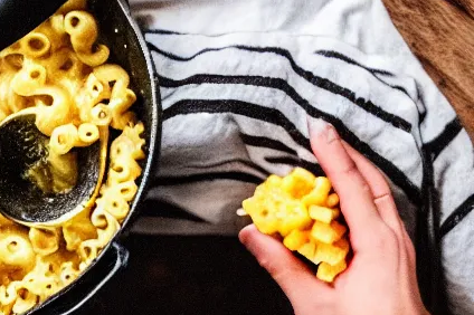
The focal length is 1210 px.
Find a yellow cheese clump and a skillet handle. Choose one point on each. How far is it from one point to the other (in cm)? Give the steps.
Yellow cheese clump: pixel (303, 218), depth ≈ 75.5 cm
Skillet handle: pixel (85, 293), depth ≈ 76.2 cm
Difference in the image plane ≈ 14.5 cm
Depth difference = 76.2 − 75.5 = 0.7 cm
Total distance = √(difference in the image plane² + depth difference²) = √(14.5² + 0.7²) = 14.5 cm
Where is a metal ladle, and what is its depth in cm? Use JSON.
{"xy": [24, 185], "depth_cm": 76.7}
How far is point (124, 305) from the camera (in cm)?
87.3
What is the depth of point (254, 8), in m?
0.81
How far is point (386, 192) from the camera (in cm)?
78.5
